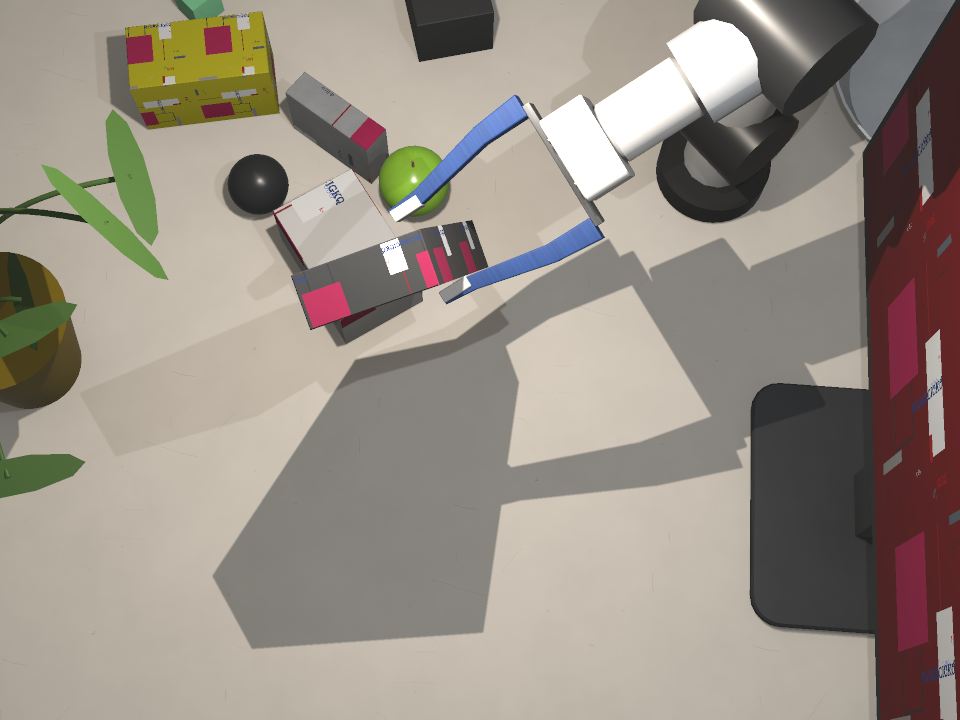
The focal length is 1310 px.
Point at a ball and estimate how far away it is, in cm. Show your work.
Position in the image: (258, 184)
Endpoints: (228, 184), (288, 184)
Size in pixels = 288 - 228 = 60 px
Actual size ~ 5.5 cm
Distance = focal length * actual size / size in pixels = 1310 * 5.5 / 60 = 120.1 cm
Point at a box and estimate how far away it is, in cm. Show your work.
Position in the image: (337, 127)
Endpoints: (287, 91), (384, 160)
Size in pixels = sqrt((384 - 287)**2 + (160 - 91)**2) = 119 px
Actual size ~ 10.9 cm
Distance = focal length * actual size / size in pixels = 1310 * 10.9 / 119 = 120.0 cm
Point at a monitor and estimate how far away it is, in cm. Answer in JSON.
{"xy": [910, 424], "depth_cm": 98.7}
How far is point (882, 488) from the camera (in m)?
1.045
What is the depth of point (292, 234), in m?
1.176
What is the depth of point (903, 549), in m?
0.982
